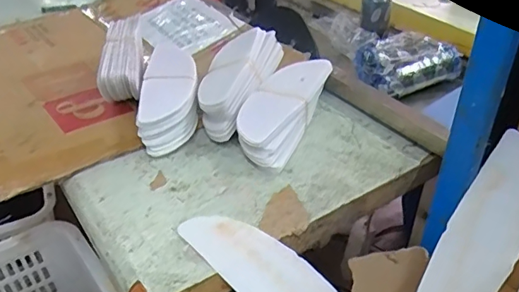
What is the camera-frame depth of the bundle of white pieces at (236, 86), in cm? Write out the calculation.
Edge pixels: (274, 31), (206, 133)
Physical size parallel to the image plane ≈ 18.0 cm
Apparent size = √((274 − 206)² + (133 − 31)²) = 123 px
Focal length ≈ 490 px
Depth = focal length × physical size ÷ apparent size = 490 × 18.0 ÷ 123 = 71.7 cm
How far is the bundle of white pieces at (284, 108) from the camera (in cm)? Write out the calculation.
Edge pixels: (316, 59), (258, 166)
Physical size parallel to the image plane ≈ 16.7 cm
Apparent size = √((316 − 258)² + (166 − 59)²) = 122 px
Depth = focal length × physical size ÷ apparent size = 490 × 16.7 ÷ 122 = 67.1 cm
